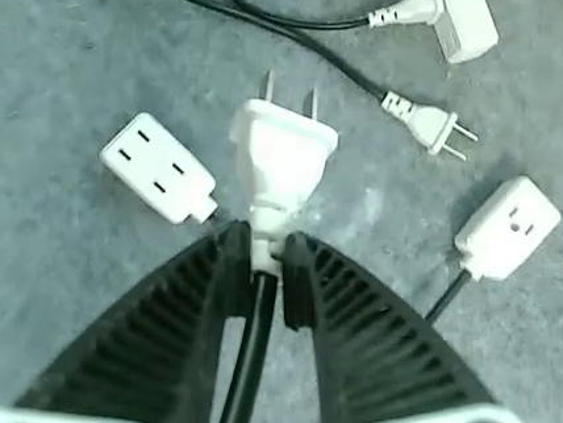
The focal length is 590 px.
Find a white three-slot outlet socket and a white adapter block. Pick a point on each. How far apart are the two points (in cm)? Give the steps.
White three-slot outlet socket: at (158, 166), depth ~ 27.5 cm
White adapter block: at (463, 11), depth ~ 30.4 cm
Gap across the image ~ 16.8 cm
Depth gap = 30.4 - 27.5 = 2.9 cm
Distance = sqrt(gap across the image**2 + depth gap**2) = sqrt(16.8**2 + 2.9**2) = 17.0 cm
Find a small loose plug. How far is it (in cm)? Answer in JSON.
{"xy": [434, 128], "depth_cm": 31.3}
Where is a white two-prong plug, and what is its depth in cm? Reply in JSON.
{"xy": [284, 153], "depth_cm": 13.9}
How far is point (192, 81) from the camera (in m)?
0.303
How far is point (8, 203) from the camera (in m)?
0.281
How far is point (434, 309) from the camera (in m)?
0.302
